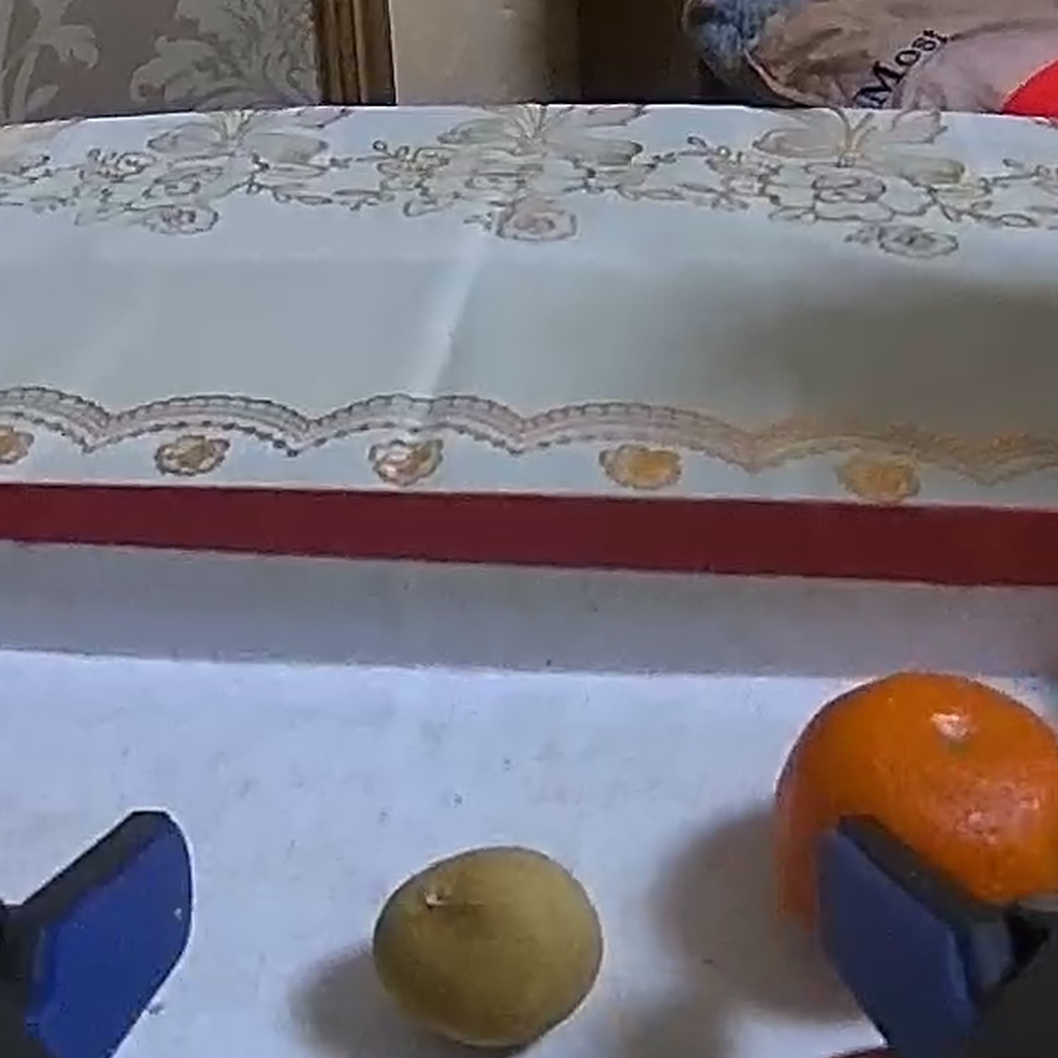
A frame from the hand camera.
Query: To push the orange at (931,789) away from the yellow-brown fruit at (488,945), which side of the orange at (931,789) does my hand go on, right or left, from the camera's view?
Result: Left
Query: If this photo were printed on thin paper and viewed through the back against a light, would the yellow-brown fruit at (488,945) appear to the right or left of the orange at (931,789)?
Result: Right
